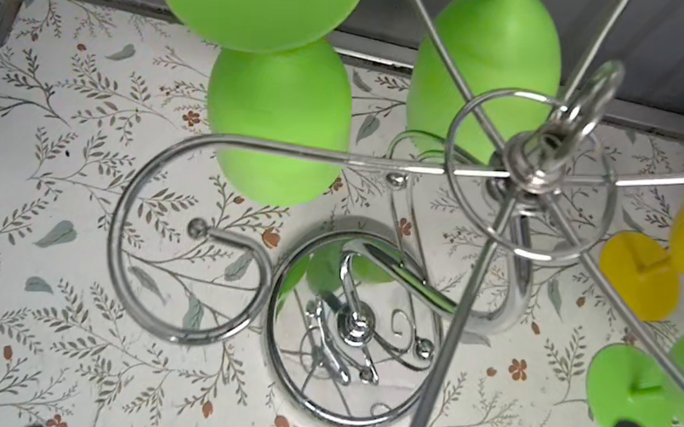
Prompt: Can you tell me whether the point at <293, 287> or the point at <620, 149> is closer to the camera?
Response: the point at <293, 287>

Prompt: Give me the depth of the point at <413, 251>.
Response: 20.2 inches

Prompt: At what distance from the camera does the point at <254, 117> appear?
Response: 10.4 inches

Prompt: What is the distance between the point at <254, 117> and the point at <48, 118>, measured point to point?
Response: 12.7 inches

